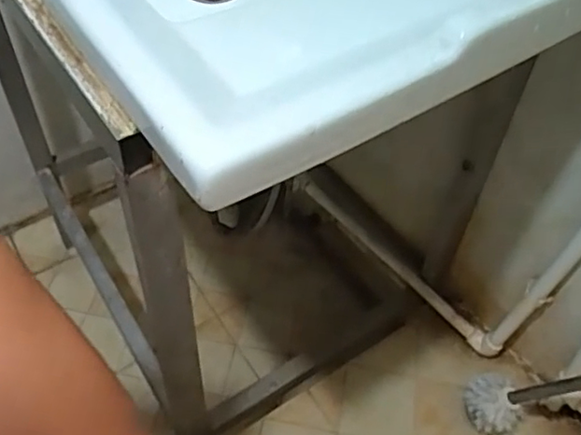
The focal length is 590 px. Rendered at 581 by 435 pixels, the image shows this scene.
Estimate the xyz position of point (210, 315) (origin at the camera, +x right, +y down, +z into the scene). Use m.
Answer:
(-0.166, 0.196, 1.221)

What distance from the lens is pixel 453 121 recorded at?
0.742 metres

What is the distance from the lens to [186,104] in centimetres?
35.2

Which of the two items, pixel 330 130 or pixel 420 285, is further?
pixel 420 285

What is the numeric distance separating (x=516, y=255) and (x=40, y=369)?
71.3 centimetres

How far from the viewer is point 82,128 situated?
112.0cm

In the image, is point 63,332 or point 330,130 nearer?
point 63,332

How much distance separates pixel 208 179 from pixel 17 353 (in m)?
0.126

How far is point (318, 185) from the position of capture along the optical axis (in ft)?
3.484

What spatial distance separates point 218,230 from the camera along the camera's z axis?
1329 millimetres

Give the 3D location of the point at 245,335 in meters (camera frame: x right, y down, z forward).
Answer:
(-0.094, 0.230, 1.203)

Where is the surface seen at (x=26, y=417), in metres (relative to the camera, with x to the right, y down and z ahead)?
(-0.113, 0.084, 0.255)

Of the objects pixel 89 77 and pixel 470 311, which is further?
pixel 470 311

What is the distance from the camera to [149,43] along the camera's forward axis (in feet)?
1.291

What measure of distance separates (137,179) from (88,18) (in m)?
0.118

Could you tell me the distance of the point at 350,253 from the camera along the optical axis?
4.005ft

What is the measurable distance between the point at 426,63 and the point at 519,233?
1.682 feet

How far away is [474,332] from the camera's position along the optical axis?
950 millimetres

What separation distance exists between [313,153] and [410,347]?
0.676m

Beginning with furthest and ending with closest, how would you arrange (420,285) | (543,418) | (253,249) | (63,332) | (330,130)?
(253,249), (420,285), (543,418), (330,130), (63,332)

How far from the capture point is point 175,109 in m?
0.345

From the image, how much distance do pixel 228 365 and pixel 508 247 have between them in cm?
58.4

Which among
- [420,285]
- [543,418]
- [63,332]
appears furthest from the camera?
[420,285]
